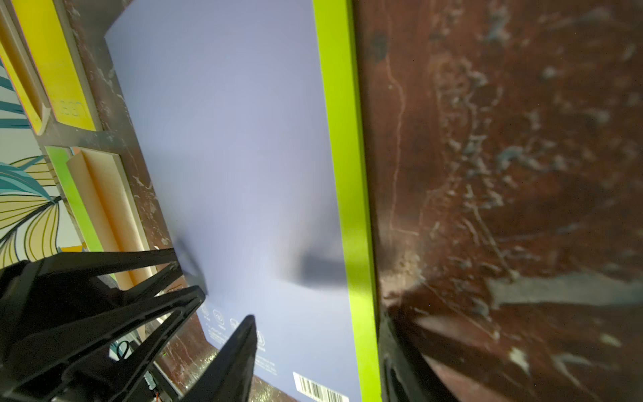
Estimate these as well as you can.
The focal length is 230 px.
How do the spot at [356, 43] and the spot at [342, 301] compare, which is closer to the camera?
The spot at [356, 43]
How do the spot at [448, 95] and the spot at [386, 282] compare, which is closer to the camera?
The spot at [448, 95]
Is the spot at [260, 100] less than 110 millimetres away from where the picture was taken?
Yep
